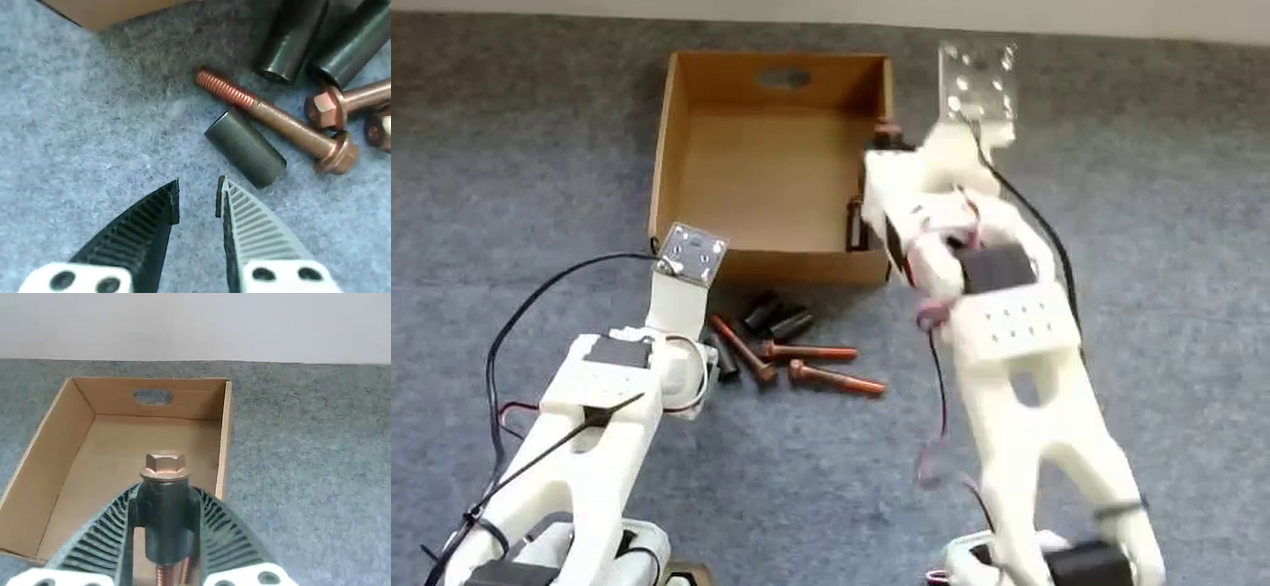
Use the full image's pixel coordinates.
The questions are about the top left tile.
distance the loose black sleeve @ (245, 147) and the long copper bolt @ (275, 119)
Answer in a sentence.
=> The distance is about 2.0 cm.
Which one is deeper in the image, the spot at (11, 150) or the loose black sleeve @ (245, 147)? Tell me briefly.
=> Probably the spot at (11, 150).
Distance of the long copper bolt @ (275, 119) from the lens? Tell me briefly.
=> 13.1 cm from the camera.
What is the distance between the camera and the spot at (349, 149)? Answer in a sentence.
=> The camera is 12.5 cm from the spot at (349, 149).
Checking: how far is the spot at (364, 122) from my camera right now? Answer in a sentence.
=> That's 13.3 cm.
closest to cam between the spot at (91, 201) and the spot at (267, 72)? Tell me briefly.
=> The spot at (267, 72), I think.
